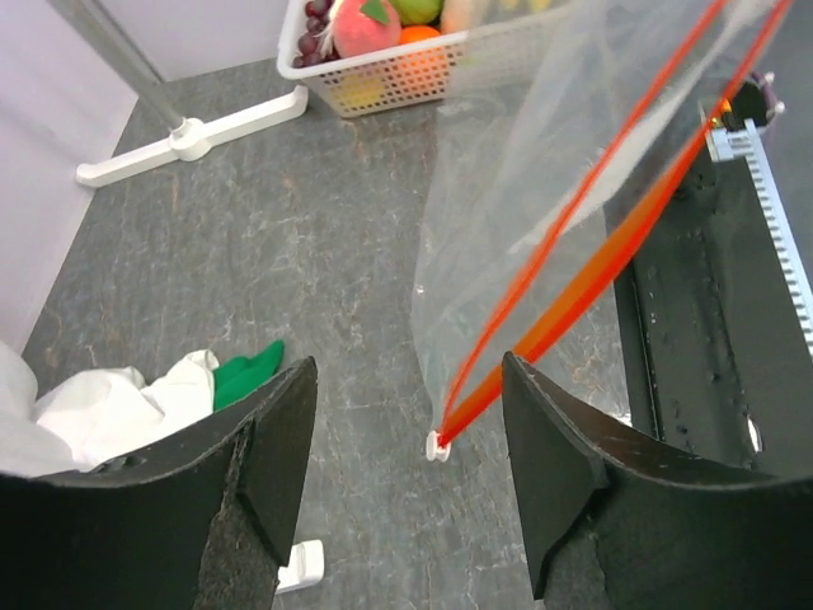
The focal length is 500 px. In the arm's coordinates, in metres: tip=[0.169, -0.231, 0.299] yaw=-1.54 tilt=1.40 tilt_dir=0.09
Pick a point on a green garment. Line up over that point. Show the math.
Green garment: pixel (244, 374)
Spot straight below the gripper: (523, 502)
Offset right in the image ≈ -0.248 m
Offset up in the image ≈ 0.123 m
Image right, in the arm's axes = (cos(yaw), sin(yaw)) = (cos(-1.54), sin(-1.54)) = (0.031, -1.000)
Image up, in the arm's axes = (-sin(yaw), cos(yaw)) = (1.000, 0.031)
Move = offset right * image right + offset up * image up = -0.248 * (0.031, -1.000) + 0.123 * (1.000, 0.031) = (0.115, 0.252) m
Target = tip + move = (0.169, -0.231) + (0.115, 0.252) = (0.284, 0.021) m
Distance to move = sqrt(0.115^2 + 0.252^2) = 0.277 m
Already lined up (within 0.02 m)? 0.277 >= 0.02, so no
